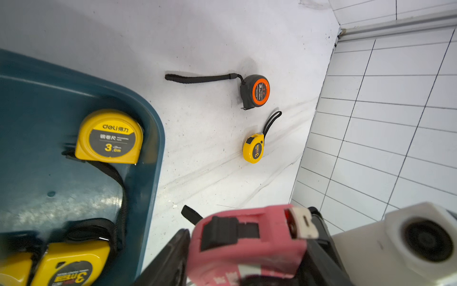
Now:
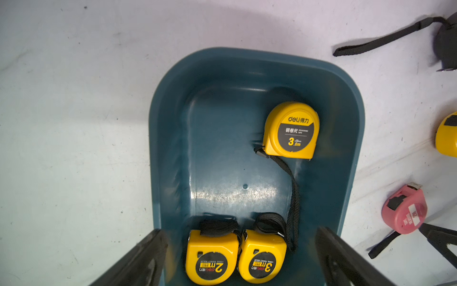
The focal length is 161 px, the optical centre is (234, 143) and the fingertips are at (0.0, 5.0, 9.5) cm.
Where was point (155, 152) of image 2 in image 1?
out of view
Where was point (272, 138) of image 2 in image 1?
[83, 143]
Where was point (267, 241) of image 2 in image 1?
[78, 250]
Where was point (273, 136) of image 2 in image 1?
[84, 141]
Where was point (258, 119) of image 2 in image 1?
[74, 121]
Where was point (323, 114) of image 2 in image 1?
[144, 126]
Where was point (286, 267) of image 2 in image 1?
[111, 269]
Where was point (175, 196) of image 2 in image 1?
out of view
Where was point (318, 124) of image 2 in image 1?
[141, 133]
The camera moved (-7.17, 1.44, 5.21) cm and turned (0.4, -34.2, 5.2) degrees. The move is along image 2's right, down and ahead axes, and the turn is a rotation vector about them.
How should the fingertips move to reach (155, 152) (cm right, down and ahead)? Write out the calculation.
In image 1: out of view, so can't triangulate
Depth by eye ≈ 10.9 cm
Right of the camera = (x − centre x) × depth ÷ focal length = (155 − 234) × 10.9 ÷ 161 = -5.3 cm
Down from the camera = (y − centre y) × depth ÷ focal length = (152 − 143) × 10.9 ÷ 161 = 0.6 cm
From the fingertips = (right, down, depth) − fingertips = (-5.3, 0.6, 10.9) − (0.0, 5.0, 9.5) = (-5.3, -4.4, 1.4) cm
Is that point where the fingertips would close? no
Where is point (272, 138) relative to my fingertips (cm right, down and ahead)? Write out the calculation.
In image 1: (83, 143)
Lens distortion: small
Without the rotation = (83, 143) rotated by (-0.4, 34.2, -5.2) degrees = (209, 150)
Parallax in x = 209 − 272 = -63 px
Pixels from centre = 209 − 234 = -25 px
Depth = (focal length × move right − pixels from centre × move ahead) ÷ parallax = (161 × (-7.17) − (-25) × 5.21) ÷ (-63) = (-1154.37 − (-130.25)) ÷ (-63) = -1024.12 ÷ (-63) = 16.3 cm
Right of the camera = (x − centre x) × depth ÷ focal length = (272 − 234) × 16.3 ÷ 161 = 3.8 cm
Down from the camera = (y − centre y) × depth ÷ focal length = (138 − 143) × 16.3 ÷ 161 = -0.5 cm
From the fingertips = (right, down, depth) − fingertips = (3.8, -0.5, 16.3) − (0.0, 5.0, 9.5) = (3.8, -5.5, 6.8) cm
Is that point where the fingertips would close? no
